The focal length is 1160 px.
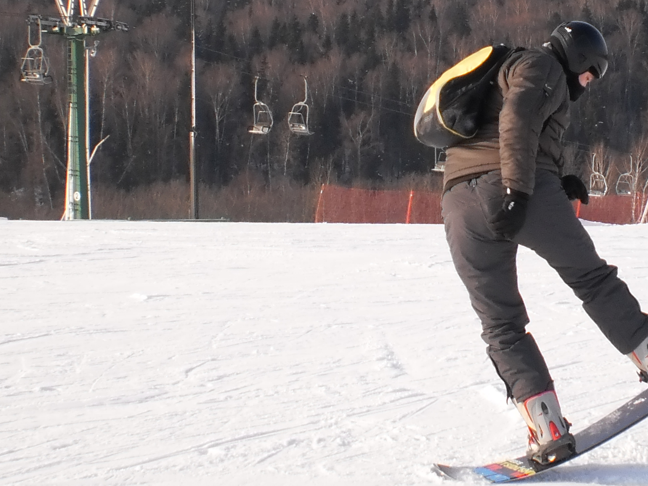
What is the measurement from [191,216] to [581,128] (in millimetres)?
45108

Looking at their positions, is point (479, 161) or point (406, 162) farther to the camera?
point (406, 162)

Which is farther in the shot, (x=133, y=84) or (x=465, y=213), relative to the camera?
(x=133, y=84)

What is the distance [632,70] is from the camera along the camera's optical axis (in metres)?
71.1

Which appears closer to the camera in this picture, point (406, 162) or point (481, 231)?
point (481, 231)

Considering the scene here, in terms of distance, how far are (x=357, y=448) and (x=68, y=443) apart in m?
0.91

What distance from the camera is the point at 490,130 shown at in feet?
11.6

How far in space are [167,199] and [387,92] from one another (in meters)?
16.0

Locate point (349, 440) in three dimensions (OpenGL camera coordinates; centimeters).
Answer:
(9, -64, -385)

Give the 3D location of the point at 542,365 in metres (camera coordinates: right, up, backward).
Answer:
(0.67, -0.37, -3.55)

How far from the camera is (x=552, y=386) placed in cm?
356

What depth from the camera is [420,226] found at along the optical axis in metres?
15.1

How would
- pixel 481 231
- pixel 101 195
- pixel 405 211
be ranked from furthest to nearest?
1. pixel 101 195
2. pixel 405 211
3. pixel 481 231

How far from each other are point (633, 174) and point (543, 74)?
154 feet

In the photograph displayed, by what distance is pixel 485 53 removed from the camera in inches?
140

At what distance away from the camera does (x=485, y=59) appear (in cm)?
354

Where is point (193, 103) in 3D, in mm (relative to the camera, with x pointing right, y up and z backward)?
(-2824, 3074, -25693)

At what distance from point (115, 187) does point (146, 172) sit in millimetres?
2119

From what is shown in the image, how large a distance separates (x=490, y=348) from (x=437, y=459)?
375mm

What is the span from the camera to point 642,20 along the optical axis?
7450 cm

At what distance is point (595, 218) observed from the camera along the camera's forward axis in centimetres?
4432

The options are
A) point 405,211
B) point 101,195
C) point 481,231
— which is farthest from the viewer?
point 101,195

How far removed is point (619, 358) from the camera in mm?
5242
